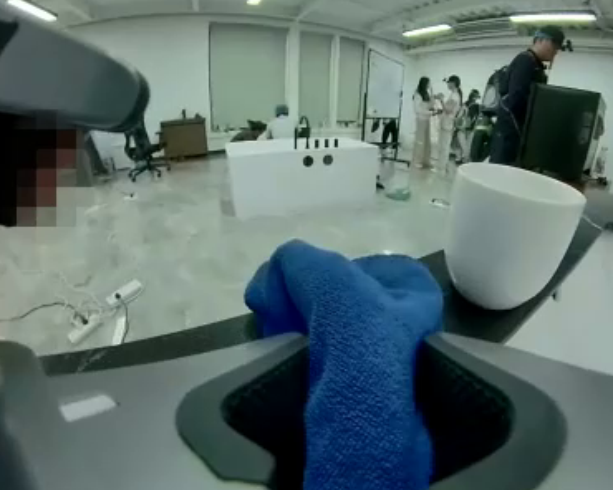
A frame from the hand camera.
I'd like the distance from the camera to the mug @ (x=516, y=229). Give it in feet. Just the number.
0.3
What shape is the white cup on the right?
It is a rounded cup with a wide, circular open top that narrows towards its base.
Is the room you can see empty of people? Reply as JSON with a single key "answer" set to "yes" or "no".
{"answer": "no"}
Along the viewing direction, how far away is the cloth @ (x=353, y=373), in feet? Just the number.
0.3
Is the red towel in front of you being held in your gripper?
The towel is blue, not red.
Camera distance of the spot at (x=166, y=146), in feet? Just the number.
13.7
